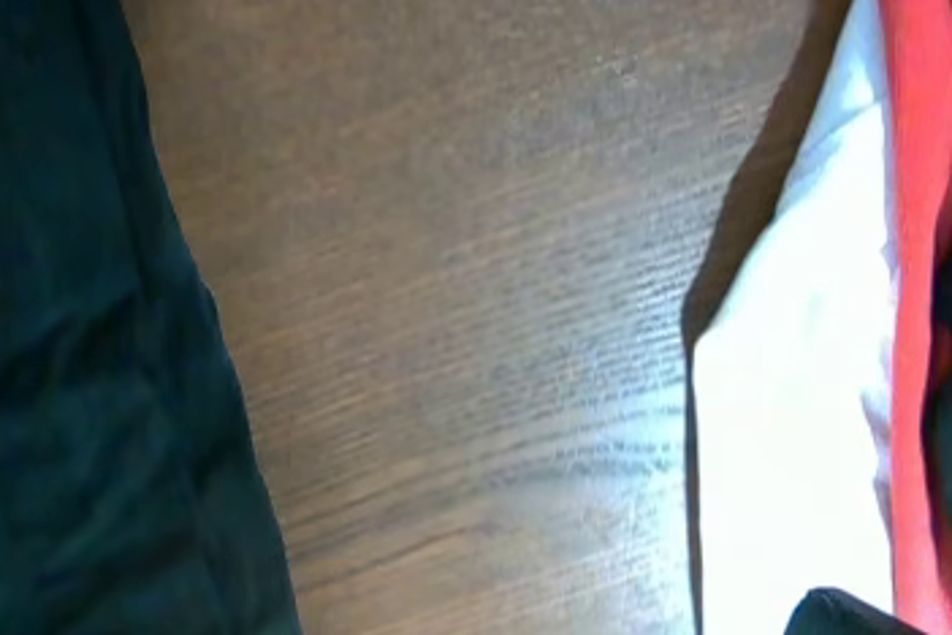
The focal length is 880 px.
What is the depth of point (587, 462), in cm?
22.5
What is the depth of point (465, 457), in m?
0.223
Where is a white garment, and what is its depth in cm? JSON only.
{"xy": [790, 364], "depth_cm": 21.4}
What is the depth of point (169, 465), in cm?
21.9
